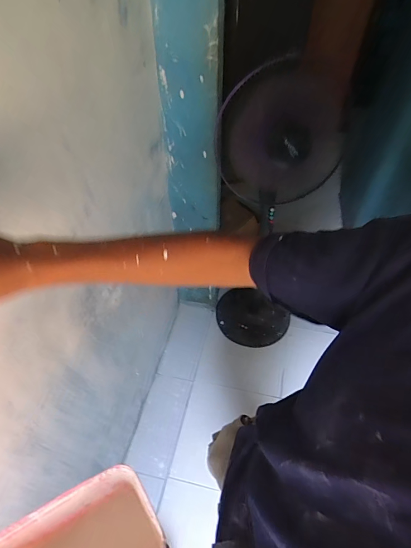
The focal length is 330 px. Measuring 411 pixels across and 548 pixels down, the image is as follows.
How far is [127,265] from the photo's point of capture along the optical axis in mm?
382

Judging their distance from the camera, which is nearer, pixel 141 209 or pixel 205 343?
pixel 141 209

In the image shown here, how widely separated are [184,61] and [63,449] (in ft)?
3.697

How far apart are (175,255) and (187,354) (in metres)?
1.297

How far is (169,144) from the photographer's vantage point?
1.175 meters

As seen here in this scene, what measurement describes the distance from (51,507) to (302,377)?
1431 millimetres

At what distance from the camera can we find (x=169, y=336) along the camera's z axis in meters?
1.606

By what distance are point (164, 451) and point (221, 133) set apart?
4.106ft

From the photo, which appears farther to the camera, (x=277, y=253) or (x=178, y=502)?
(x=178, y=502)

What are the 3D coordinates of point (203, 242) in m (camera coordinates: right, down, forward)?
(-0.002, -0.038, 0.397)

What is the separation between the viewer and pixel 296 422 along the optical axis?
0.395 meters

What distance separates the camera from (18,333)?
620 millimetres

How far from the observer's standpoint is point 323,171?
1.079m

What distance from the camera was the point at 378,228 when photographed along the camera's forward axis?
0.293 metres

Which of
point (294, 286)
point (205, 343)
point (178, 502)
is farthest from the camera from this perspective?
point (205, 343)

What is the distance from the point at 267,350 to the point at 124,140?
3.867ft

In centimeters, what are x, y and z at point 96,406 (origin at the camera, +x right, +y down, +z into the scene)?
(-32.1, 39.1, 98.2)

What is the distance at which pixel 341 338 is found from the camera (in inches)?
12.79

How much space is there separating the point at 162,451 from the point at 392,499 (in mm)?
1351

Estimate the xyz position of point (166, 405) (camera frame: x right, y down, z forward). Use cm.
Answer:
(-17.5, 59.6, 150.2)

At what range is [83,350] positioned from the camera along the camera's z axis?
877 mm

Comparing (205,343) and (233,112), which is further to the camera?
(205,343)

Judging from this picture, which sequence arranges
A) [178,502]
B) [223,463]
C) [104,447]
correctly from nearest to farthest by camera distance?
[223,463] → [104,447] → [178,502]
